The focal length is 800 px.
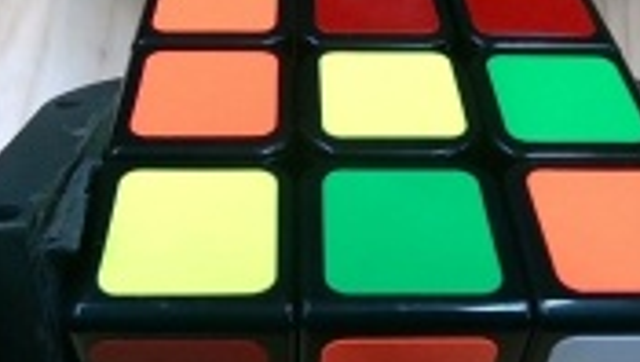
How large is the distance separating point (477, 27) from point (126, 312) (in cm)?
5.5

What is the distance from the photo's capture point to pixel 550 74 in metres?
0.092

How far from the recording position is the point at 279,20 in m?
0.097

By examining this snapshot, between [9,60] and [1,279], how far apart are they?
138mm

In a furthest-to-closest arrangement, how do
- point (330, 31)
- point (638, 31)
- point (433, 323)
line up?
point (638, 31) → point (330, 31) → point (433, 323)

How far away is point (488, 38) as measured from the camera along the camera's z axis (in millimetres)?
96

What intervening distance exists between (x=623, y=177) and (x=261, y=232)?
0.038 meters

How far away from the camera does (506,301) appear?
0.228 ft

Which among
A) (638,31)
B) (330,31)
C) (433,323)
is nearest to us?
(433,323)

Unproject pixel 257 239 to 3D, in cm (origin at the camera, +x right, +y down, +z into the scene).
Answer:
(-0.6, 0.5, 7.4)

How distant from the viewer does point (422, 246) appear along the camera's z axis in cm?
7.4

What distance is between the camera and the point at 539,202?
0.256 feet

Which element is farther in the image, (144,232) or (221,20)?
(221,20)

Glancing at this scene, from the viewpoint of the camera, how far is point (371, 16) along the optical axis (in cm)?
9.8

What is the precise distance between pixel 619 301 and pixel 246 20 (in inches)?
2.12

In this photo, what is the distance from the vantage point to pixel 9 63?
19.4 centimetres

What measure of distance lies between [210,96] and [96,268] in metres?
0.025

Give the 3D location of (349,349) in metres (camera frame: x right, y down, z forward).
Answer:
(0.003, 0.015, 0.071)

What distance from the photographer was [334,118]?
0.086 meters

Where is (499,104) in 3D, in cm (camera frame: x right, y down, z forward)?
(2.0, -0.9, 8.8)

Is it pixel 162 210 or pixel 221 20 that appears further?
pixel 221 20

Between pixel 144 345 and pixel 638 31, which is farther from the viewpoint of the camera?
pixel 638 31
